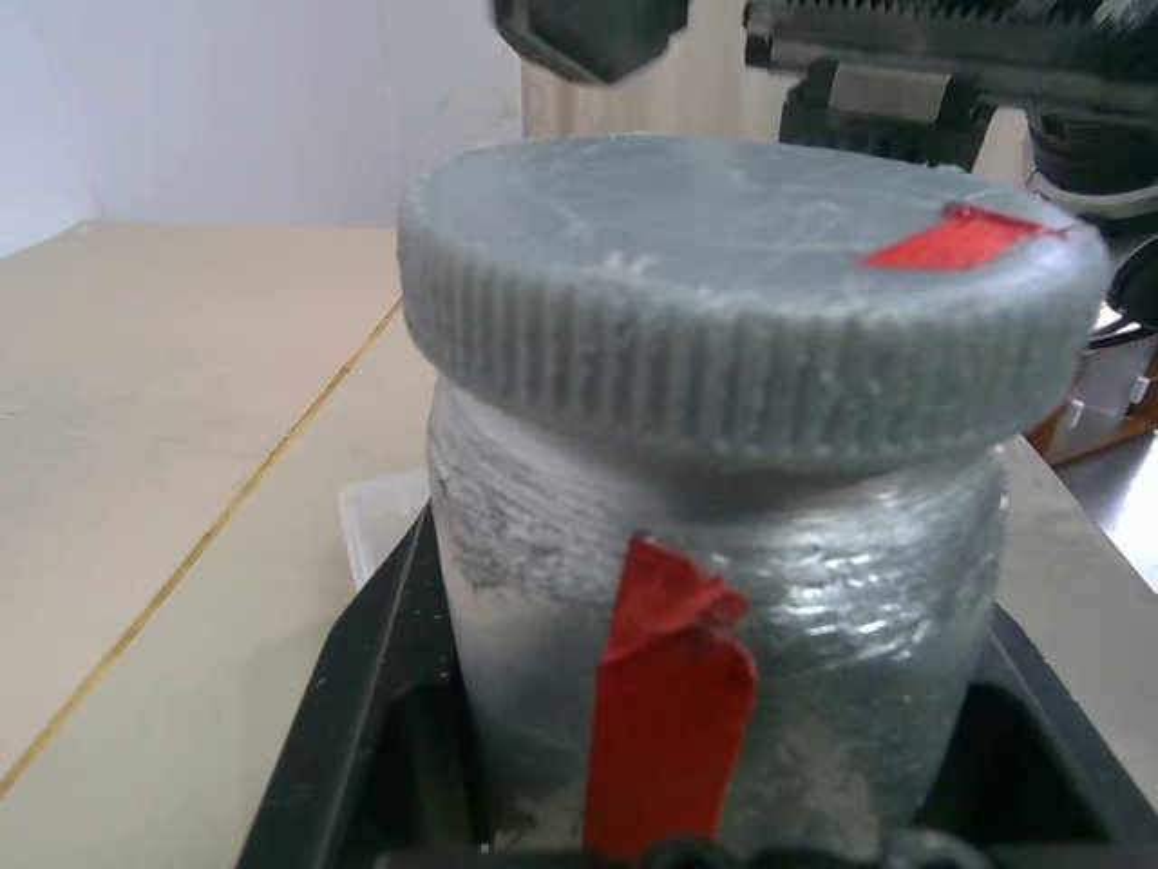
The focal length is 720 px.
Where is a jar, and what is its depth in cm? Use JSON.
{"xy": [670, 339], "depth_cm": 4.9}
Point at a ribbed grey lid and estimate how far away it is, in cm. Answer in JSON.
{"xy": [670, 294], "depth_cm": 4.9}
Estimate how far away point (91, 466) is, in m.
0.327
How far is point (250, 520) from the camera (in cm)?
28.8
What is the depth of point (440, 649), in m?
0.062
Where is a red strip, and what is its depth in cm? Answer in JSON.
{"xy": [677, 679], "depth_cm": 5.6}
